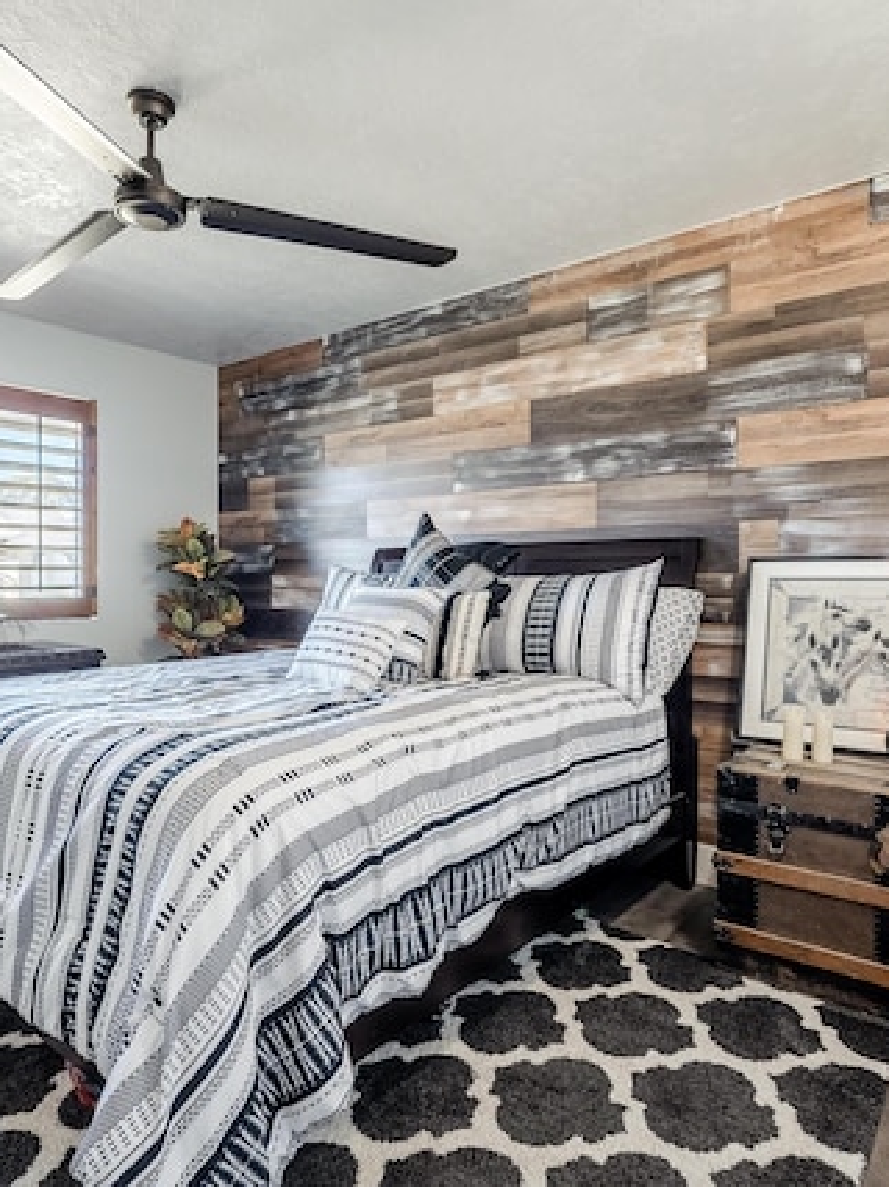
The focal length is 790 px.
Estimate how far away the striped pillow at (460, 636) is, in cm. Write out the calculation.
Opposite edges: (470, 590), (454, 681)
Physical size ≈ 34.0 cm
Size in the image = √((470 - 454)² + (681 - 590)²) = 92 px
Distance from the camera = focal length × physical size / size in the image = 790 × 34.0 / 92 = 292.0 cm
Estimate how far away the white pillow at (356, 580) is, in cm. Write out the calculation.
Opposite edges: (316, 609), (390, 578)
Physical size ≈ 34.7 cm
Size in the image = √((390 - 316)² + (609 - 578)²) = 80 px
Distance from the camera = focal length × physical size / size in the image = 790 × 34.7 / 80 = 342.7 cm
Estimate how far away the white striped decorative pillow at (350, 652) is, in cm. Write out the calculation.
Opposite edges: (294, 653), (395, 653)
Physical size ≈ 34.3 cm
Size in the image = 395 - 294 = 101 px
Distance from the camera = focal length × physical size / size in the image = 790 × 34.3 / 101 = 268.3 cm
